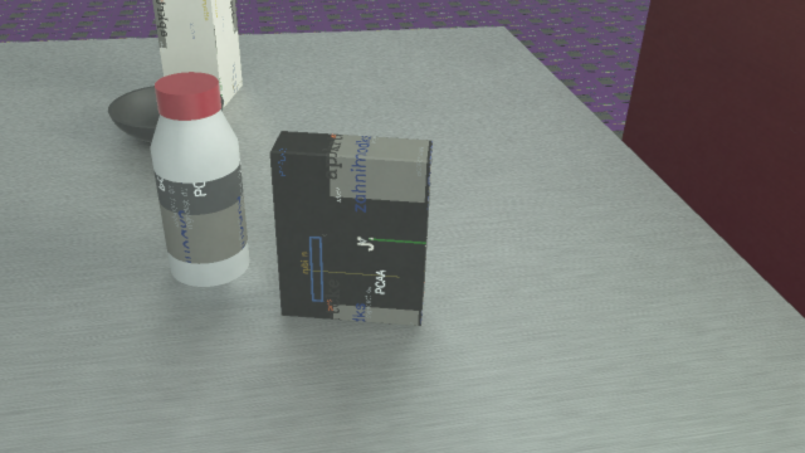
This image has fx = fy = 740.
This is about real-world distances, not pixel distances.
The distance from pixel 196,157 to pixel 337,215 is 7.6 centimeters.
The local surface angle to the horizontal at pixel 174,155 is 68°.
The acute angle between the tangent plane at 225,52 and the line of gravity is 0°.
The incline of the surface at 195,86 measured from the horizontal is 0°.
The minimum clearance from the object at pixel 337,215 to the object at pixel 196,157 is 3.1 centimeters.
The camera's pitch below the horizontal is 32°.
